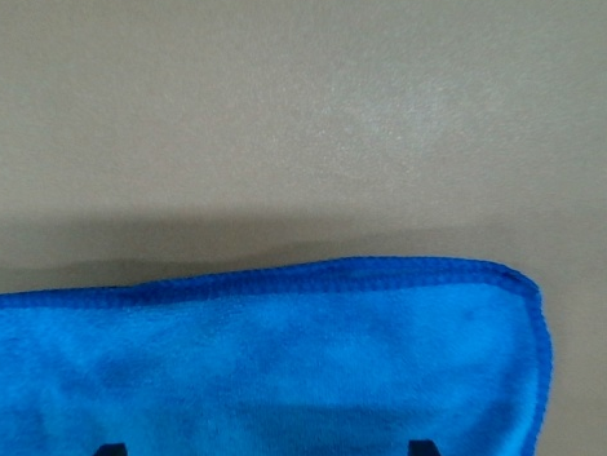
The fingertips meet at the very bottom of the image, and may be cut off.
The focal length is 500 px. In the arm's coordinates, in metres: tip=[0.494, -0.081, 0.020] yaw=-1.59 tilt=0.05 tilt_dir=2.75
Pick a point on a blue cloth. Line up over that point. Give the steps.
Blue cloth: pixel (265, 395)
Spot straight below the gripper: (273, 421)
Gap right in the picture ≈ -0.003 m
Gap up in the picture ≈ 0.010 m
Picture right, in the arm's axes = (cos(yaw), sin(yaw)) = (cos(-1.59), sin(-1.59)) = (-0.019, -1.000)
Picture up, in the arm's axes = (-sin(yaw), cos(yaw)) = (1.000, -0.019)
Move = gap right × picture right + gap up × picture up = -0.003 × (-0.019, -1.000) + 0.010 × (1.000, -0.019) = (0.010, 0.003) m
Target = tip + move = (0.494, -0.081) + (0.010, 0.003) = (0.504, -0.078) m
Distance to move = √(0.010² + 0.003²) = 0.010 m
Already lined up (within 0.02 m)? 0.010 < 0.02, so yes
